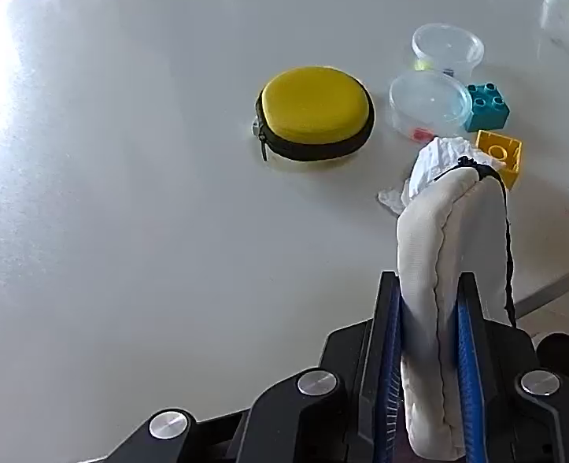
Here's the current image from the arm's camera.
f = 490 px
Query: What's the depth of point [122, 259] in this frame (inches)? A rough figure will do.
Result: Approximately 12 in
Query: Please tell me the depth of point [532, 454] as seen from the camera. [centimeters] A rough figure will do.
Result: Approximately 6 cm
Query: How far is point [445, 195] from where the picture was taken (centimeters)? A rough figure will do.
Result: Approximately 11 cm
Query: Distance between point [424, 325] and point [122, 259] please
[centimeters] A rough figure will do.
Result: Approximately 23 cm
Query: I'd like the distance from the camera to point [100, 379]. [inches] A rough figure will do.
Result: Approximately 10 in
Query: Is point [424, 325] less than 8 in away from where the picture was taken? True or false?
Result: True
